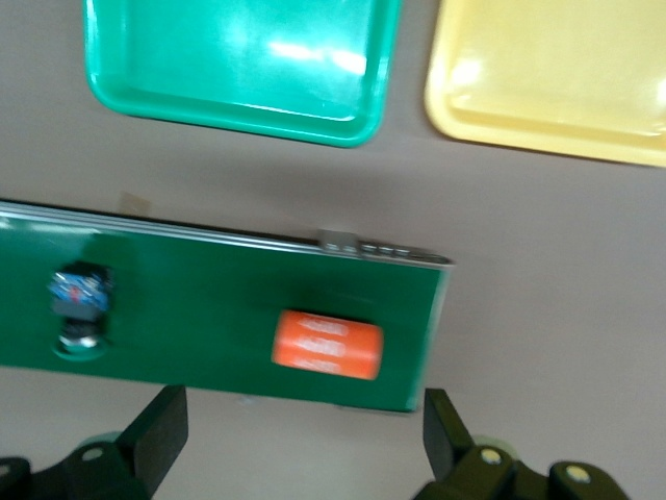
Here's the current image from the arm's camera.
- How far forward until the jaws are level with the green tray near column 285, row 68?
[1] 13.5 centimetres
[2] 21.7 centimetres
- 2
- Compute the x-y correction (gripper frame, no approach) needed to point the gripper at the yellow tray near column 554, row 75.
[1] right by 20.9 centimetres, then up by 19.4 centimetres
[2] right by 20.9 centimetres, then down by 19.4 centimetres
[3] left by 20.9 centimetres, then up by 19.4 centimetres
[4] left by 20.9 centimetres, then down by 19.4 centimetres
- 1
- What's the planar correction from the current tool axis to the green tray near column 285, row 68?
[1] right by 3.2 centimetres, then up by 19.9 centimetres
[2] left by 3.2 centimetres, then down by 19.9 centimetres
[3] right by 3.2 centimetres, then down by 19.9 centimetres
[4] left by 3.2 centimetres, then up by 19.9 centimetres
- 4
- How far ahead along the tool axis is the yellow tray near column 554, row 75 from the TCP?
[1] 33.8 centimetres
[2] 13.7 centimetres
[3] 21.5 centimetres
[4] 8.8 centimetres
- 3
